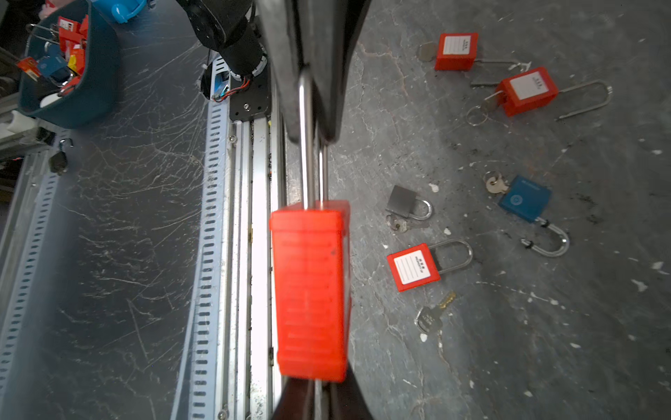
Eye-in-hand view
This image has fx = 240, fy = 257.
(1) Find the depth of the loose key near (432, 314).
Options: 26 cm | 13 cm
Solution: 26 cm
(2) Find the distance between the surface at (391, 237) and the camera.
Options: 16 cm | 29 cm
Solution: 29 cm
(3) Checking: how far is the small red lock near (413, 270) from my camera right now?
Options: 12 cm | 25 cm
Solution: 25 cm
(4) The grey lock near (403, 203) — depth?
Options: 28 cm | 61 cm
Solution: 28 cm
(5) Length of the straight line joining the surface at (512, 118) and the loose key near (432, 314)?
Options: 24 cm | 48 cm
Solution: 24 cm
